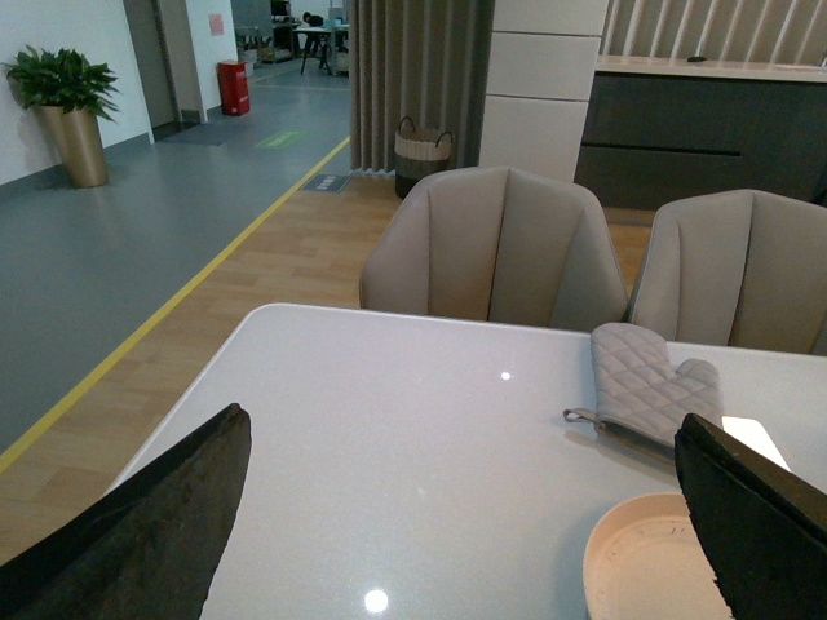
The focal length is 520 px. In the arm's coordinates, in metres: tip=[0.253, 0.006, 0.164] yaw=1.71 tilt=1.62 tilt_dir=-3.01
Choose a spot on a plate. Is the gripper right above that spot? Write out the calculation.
Plate: pixel (648, 568)
Spot straight below the gripper: below the picture
Offset right in the picture ≈ 0.204 m
Offset up in the picture ≈ 0.207 m
Picture right, in the arm's axes = (cos(yaw), sin(yaw)) = (cos(1.71), sin(1.71)) = (-0.139, 0.990)
Picture up, in the arm's axes = (-sin(yaw), cos(yaw)) = (-0.990, -0.139)
Move = offset right * picture right + offset up * picture up = 0.204 * (-0.139, 0.990) + 0.207 * (-0.990, -0.139) = (-0.233, 0.173) m
Goal = tip + move = (0.253, 0.006) + (-0.233, 0.173) = (0.020, 0.179) m
Length of the move = sqrt((-0.233)^2 + 0.173^2) = 0.290 m
Lined up (within 0.02 m)? 0.290 >= 0.02, so no
